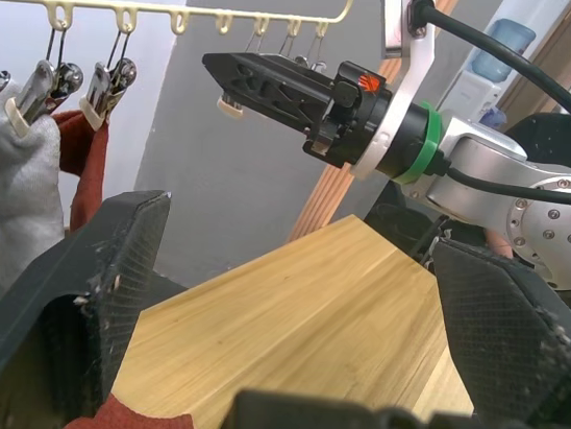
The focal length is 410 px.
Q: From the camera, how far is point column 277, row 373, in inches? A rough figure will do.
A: About 15 inches.
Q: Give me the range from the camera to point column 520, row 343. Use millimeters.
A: About 72 millimeters.
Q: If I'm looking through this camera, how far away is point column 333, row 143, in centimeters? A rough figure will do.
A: About 24 centimeters.
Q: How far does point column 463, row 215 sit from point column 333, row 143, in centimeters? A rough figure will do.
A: About 10 centimeters.
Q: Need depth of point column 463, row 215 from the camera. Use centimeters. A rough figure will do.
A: About 26 centimeters.
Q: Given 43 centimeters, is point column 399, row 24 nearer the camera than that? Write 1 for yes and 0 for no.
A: 1
